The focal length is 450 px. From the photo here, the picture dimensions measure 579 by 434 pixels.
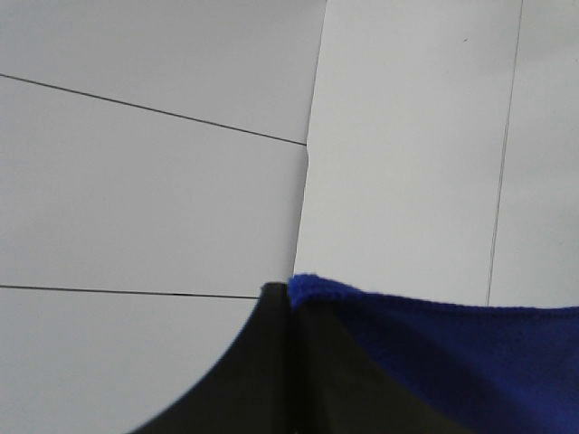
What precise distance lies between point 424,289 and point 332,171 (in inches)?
14.83

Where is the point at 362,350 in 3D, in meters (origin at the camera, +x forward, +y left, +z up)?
(0.084, -0.014, -0.029)

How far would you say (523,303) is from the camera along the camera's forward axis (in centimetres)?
57.5

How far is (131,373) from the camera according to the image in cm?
98.0

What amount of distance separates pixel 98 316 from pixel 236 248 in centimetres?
32.9

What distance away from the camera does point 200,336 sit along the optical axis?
1.040 m

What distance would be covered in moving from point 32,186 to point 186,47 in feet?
1.430

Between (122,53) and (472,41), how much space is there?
27.05 inches

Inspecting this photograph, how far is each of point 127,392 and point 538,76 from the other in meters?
0.973

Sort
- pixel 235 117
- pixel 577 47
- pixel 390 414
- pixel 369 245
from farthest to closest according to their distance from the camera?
pixel 235 117
pixel 369 245
pixel 577 47
pixel 390 414

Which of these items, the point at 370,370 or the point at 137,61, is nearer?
the point at 370,370

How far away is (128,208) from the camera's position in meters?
0.970

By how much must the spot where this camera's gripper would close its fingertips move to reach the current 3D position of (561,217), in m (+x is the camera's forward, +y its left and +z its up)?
(0.421, -0.329, 0.007)

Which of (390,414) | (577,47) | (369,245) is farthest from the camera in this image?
(369,245)

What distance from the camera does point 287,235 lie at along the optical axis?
1.122m

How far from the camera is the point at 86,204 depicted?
36.88 inches

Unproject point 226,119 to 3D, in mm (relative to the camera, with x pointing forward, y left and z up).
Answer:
(1051, 144, 182)

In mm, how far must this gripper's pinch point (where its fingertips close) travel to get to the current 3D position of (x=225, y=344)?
1005

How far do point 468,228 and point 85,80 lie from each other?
2.575ft

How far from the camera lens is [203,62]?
1.019m

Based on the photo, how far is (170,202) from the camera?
1.005m

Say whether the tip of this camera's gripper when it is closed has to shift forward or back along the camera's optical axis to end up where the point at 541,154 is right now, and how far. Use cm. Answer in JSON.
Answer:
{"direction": "forward", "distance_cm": 45.3}

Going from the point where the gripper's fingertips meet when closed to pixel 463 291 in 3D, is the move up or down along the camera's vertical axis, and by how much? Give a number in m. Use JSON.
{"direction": "down", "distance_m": 0.107}

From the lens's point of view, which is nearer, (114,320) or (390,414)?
(390,414)

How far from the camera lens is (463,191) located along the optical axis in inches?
26.60

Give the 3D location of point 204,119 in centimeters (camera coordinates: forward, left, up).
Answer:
(102.9, 19.1, 17.9)
